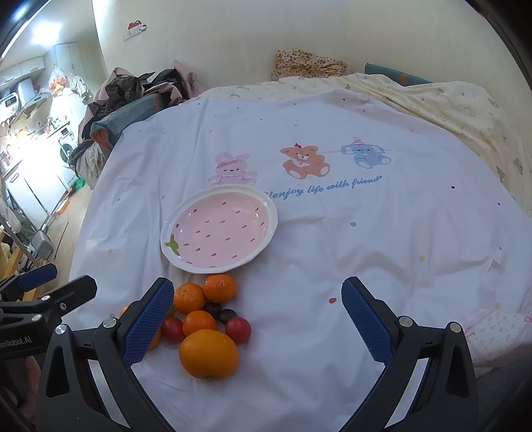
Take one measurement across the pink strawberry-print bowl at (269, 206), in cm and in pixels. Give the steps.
Real span ≈ 19.7 cm
Edges: (163, 253), (274, 205)
Span in the image = √((274 − 163)² + (253 − 205)²) = 121 px
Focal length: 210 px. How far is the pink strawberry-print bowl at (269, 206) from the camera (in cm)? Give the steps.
Distance = focal length × real span / span in the image = 210 × 19.7 / 121 = 34.2 cm
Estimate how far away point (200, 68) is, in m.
1.196
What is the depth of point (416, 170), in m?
0.361
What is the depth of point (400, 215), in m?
0.291
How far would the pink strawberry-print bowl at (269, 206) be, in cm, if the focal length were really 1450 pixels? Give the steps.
Distance = focal length × real span / span in the image = 1450 × 19.7 / 121 = 236.1 cm
